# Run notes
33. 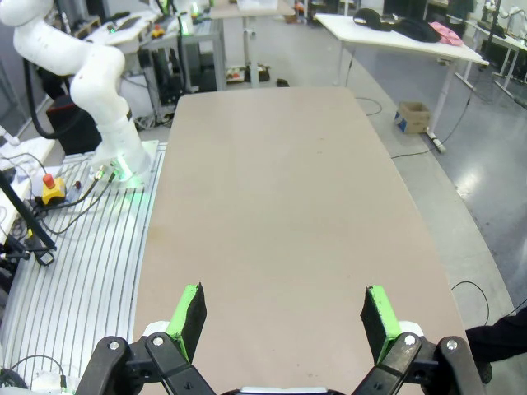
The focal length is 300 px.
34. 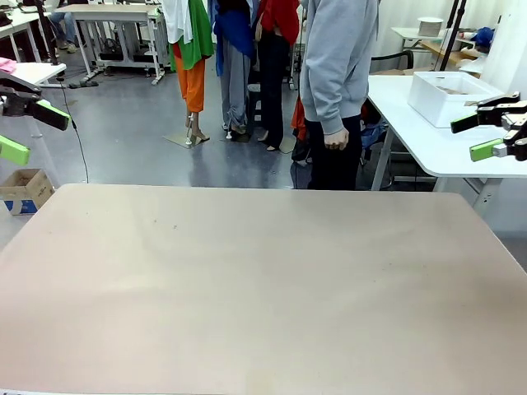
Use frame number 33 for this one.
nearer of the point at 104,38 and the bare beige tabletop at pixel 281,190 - The bare beige tabletop at pixel 281,190
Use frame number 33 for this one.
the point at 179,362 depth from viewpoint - 0.085 m
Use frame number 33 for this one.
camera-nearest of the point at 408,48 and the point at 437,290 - The point at 437,290
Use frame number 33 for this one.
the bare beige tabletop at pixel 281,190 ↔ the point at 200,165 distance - 0.220 m
